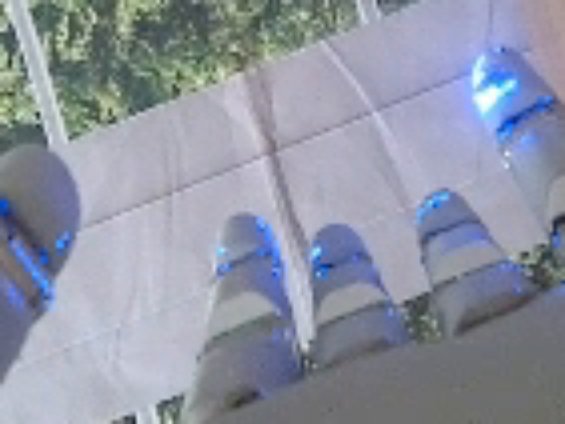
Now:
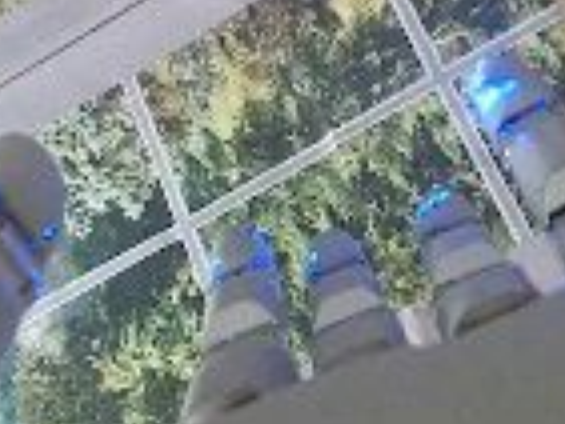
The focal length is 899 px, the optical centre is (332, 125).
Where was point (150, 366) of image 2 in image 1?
out of view
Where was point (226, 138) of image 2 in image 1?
out of view
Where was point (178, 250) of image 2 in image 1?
out of view
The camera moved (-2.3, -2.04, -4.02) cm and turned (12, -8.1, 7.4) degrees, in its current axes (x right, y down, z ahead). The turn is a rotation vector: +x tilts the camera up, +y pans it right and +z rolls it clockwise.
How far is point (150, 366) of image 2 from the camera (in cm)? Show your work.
Same point in image 1: out of view, so can't triangulate
Depth ≈ 58.0 cm
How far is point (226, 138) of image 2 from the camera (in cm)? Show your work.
Same point in image 1: out of view, so can't triangulate
Depth ≈ 61.5 cm
